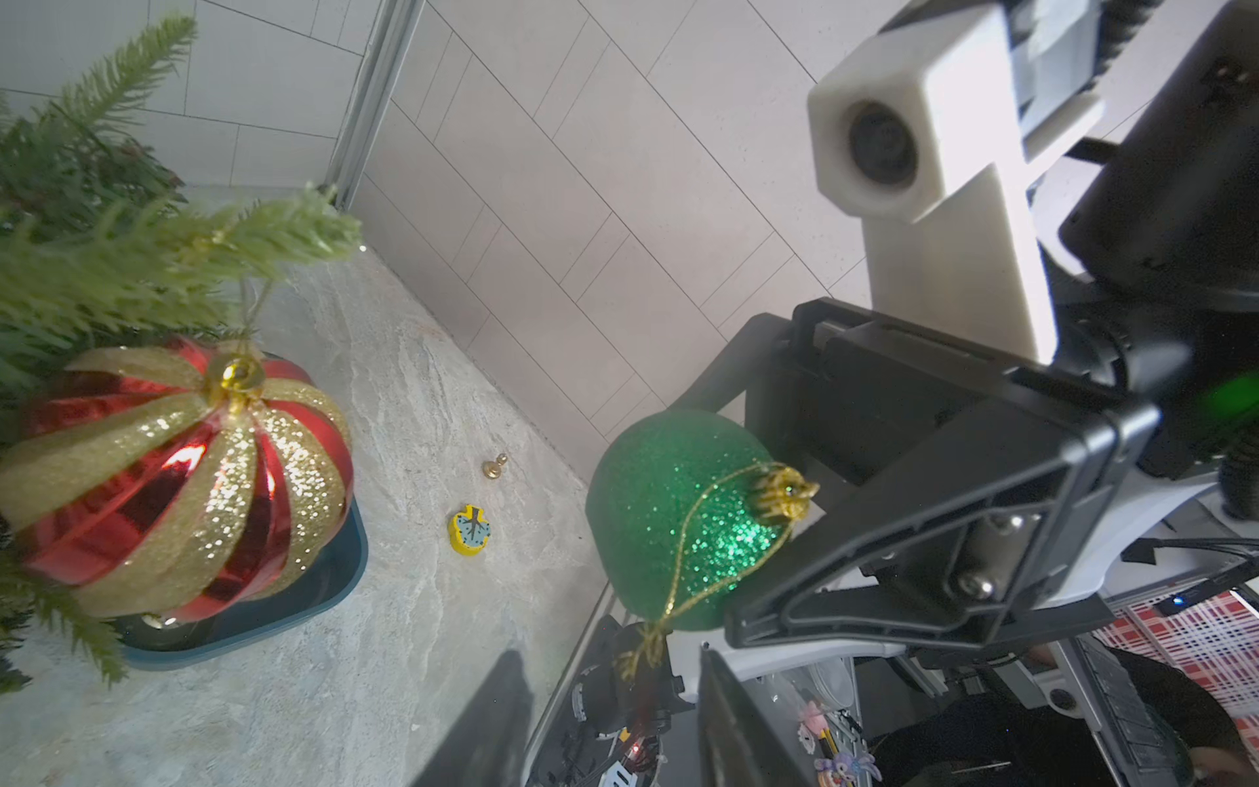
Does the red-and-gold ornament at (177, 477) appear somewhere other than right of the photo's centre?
yes
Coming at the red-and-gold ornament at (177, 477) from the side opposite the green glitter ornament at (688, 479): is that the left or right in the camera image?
left
